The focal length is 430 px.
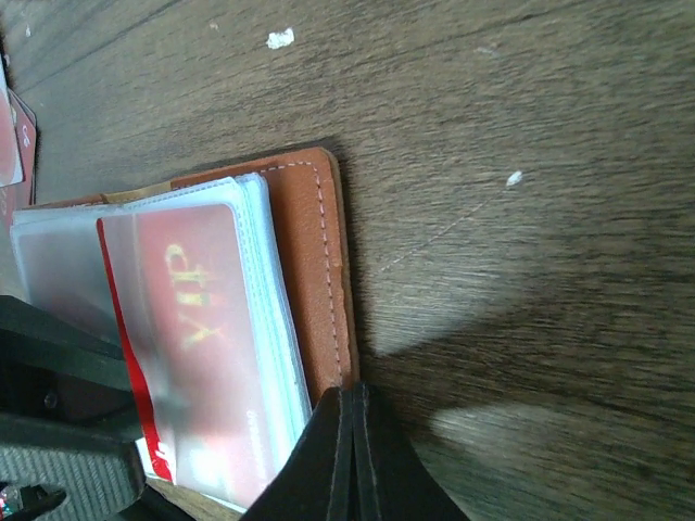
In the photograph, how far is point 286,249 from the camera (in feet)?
0.314

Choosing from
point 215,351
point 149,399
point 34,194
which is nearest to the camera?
point 215,351

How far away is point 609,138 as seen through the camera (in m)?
0.060

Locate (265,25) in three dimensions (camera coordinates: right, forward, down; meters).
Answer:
(-0.018, 0.097, -0.054)

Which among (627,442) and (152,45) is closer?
(627,442)

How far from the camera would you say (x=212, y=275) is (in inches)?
4.10

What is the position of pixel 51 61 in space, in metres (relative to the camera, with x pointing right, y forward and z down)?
(-0.121, 0.173, -0.082)

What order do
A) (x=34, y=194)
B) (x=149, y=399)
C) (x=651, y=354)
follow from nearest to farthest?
(x=651, y=354), (x=149, y=399), (x=34, y=194)

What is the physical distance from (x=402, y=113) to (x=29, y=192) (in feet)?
0.712

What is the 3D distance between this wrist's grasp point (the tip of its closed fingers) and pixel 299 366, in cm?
1.6

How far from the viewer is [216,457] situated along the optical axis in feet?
0.393

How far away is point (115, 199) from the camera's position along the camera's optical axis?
14.7 cm

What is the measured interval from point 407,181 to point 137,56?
10.5 centimetres

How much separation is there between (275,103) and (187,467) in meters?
0.110

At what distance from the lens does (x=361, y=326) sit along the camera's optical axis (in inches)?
3.73

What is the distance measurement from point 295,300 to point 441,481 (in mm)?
50

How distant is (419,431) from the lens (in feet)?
0.295

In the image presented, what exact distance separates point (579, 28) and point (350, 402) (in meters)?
0.075

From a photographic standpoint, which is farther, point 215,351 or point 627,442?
point 215,351

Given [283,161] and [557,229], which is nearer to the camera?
[557,229]

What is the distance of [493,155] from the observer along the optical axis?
0.233 feet

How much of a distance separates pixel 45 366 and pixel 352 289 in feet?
0.354

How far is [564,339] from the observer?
0.069 meters

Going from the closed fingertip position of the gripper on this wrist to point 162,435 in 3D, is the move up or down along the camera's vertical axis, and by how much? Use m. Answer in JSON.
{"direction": "down", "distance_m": 0.022}

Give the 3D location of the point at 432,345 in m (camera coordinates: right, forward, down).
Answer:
(0.017, 0.084, 0.017)

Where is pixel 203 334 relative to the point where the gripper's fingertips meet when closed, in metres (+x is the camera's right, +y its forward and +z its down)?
(-0.039, 0.016, -0.015)

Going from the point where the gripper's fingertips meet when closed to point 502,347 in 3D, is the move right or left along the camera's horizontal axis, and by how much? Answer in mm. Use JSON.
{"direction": "right", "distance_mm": 27}
